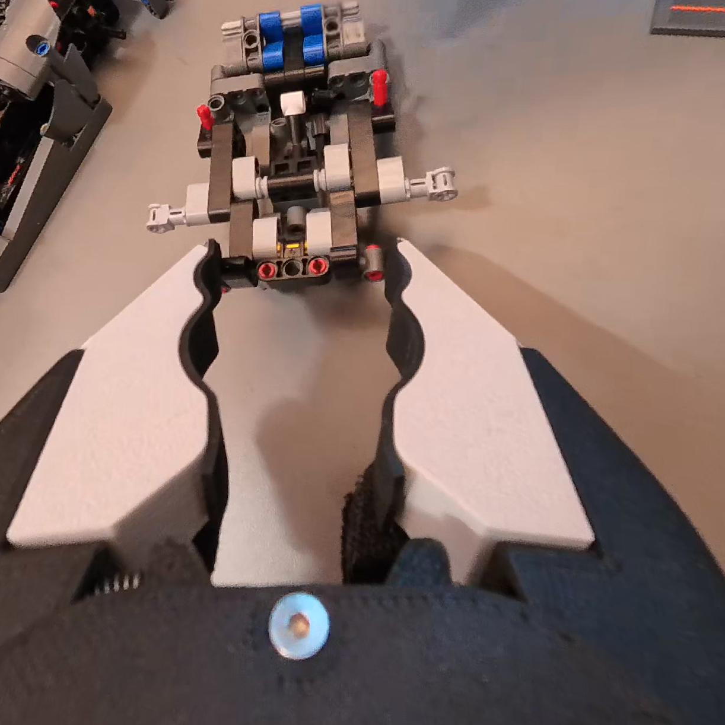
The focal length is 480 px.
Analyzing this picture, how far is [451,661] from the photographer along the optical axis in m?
0.053

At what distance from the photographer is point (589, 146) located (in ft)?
0.552

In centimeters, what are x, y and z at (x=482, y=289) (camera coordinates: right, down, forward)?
(3.9, -2.7, 16.7)

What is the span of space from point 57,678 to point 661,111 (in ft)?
0.695

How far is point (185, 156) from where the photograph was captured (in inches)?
7.56

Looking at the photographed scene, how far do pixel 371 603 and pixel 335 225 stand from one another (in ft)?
0.370

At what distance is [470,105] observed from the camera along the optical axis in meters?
0.176

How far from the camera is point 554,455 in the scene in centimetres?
7.8

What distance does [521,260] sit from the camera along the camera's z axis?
166 mm

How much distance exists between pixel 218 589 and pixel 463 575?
0.035m

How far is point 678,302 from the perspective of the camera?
0.158 metres

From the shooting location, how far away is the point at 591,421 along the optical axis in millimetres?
84

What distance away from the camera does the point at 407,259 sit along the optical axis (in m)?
0.118

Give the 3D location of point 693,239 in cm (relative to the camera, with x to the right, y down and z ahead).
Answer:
(10.2, -4.1, 16.0)

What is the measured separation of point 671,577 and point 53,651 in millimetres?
69

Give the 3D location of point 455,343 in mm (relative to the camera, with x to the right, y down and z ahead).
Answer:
(17, -5, 96)
